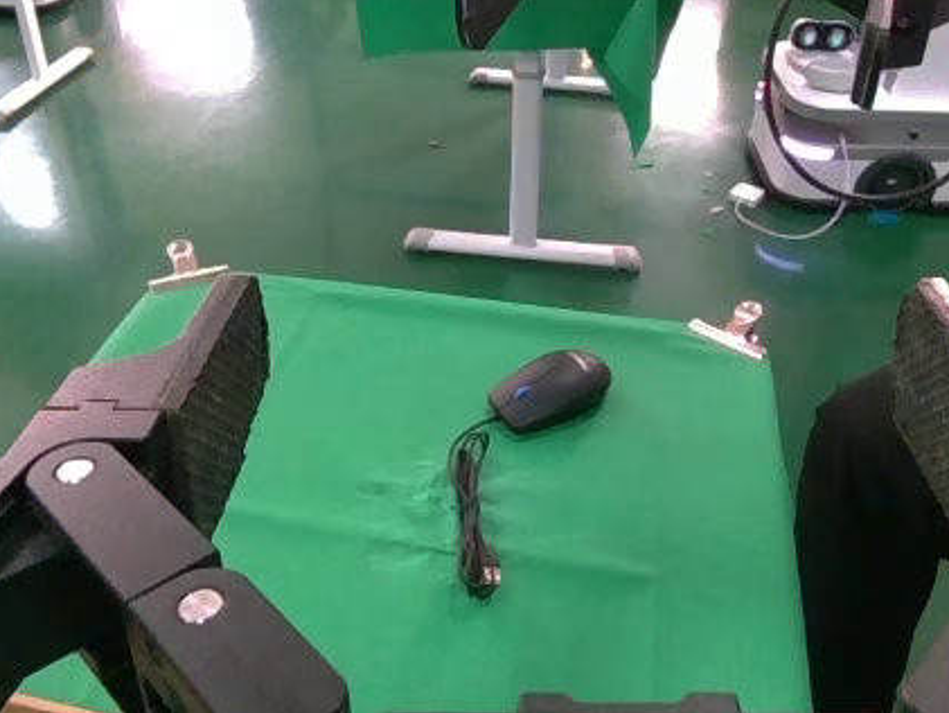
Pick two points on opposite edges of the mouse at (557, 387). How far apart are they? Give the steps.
Real span ≈ 10.6 cm
Opposite edges: (500, 416), (605, 364)
Span in the image = √((605 - 500)² + (416 - 364)²) = 117 px
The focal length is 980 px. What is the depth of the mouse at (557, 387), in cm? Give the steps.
Depth = focal length × real span / span in the image = 980 × 10.6 / 117 = 88.8 cm
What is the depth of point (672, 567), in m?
0.723
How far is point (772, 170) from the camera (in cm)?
282.1
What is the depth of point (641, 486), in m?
0.790
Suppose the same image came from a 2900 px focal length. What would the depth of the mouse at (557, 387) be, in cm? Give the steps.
Depth = focal length × real span / span in the image = 2900 × 10.6 / 117 = 262.7 cm
